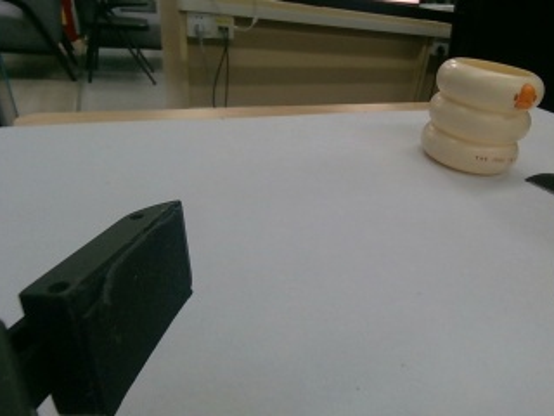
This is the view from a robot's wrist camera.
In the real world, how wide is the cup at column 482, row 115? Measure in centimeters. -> 9.7
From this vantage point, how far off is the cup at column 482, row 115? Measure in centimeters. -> 35.5
